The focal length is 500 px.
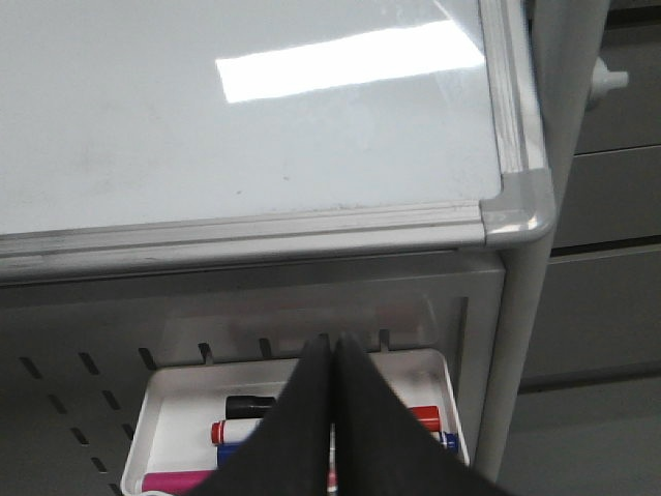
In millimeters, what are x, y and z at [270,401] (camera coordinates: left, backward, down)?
(40, -341, 102)

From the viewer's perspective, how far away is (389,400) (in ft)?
0.279

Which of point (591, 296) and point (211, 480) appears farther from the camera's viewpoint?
point (591, 296)

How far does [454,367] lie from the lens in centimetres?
34.8

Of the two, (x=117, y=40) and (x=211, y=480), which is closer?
(x=211, y=480)

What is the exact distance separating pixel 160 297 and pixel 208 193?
3.46 inches

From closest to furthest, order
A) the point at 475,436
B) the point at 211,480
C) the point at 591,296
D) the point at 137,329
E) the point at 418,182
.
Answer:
the point at 211,480 < the point at 418,182 < the point at 137,329 < the point at 475,436 < the point at 591,296

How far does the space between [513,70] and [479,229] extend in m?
0.075

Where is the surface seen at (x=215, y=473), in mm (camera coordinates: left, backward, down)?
(15, -67, 29)

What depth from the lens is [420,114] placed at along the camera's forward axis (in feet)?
0.763

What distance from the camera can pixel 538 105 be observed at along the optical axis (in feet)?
0.742

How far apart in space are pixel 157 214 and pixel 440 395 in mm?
219

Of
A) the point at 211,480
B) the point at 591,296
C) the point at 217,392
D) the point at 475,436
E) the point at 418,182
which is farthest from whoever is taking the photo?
the point at 591,296

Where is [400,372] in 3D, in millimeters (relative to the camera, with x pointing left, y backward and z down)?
(-49, -353, 86)

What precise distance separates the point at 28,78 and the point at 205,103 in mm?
85

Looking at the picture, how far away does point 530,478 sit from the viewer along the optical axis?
3.430ft

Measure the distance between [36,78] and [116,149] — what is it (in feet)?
0.175

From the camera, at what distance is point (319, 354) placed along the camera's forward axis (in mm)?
102

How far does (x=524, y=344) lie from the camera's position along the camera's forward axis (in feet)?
1.048

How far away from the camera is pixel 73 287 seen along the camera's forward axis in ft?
0.915

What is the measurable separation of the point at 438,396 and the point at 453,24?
9.03 inches

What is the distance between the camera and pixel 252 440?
0.074 m

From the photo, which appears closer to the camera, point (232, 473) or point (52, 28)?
point (232, 473)
